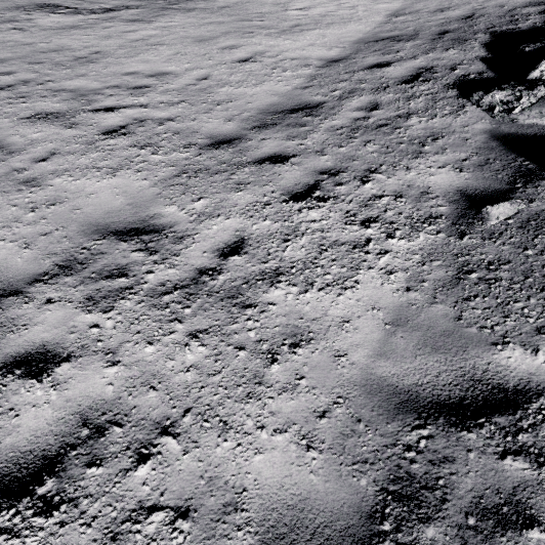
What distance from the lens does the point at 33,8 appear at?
1277 centimetres

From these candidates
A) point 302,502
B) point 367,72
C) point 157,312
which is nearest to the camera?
point 302,502

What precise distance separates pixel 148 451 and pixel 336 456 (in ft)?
4.87

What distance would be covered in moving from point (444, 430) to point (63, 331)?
3.62 m

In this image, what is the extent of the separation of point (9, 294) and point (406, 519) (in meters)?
4.35

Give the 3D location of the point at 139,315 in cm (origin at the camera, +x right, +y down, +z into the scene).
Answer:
(-141, 45, 341)

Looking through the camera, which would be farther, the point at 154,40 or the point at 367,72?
the point at 154,40

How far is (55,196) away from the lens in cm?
484

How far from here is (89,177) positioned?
16.9 ft

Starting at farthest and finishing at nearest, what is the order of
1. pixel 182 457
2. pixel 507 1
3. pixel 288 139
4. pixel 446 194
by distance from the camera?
pixel 507 1, pixel 288 139, pixel 446 194, pixel 182 457

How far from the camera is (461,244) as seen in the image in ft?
12.4

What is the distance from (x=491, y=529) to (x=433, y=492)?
1.18 ft

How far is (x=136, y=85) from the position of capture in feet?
25.2

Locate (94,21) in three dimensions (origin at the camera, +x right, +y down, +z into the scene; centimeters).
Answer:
(-631, -889, 1168)

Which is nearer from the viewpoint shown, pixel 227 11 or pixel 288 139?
pixel 288 139

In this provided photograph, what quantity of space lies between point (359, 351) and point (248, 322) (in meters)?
1.12

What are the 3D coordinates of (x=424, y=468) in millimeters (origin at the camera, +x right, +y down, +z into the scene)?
(1121, 1453, 2417)

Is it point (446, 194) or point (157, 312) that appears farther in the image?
point (446, 194)

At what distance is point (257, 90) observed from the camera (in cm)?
723

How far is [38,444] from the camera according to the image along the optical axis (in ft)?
8.40

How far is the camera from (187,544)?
2155 millimetres

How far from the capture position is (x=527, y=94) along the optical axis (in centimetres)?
527

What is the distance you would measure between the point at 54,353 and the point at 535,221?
5.26m
